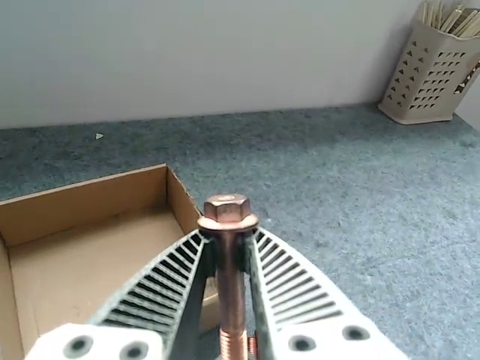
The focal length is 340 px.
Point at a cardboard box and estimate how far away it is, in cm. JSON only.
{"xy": [90, 192], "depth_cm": 30.7}
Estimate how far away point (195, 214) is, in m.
0.30
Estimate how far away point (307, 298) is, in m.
0.09
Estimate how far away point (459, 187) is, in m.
0.48
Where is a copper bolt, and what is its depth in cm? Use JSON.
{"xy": [227, 217], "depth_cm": 12.0}
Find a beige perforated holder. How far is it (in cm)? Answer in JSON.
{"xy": [439, 64], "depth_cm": 53.3}
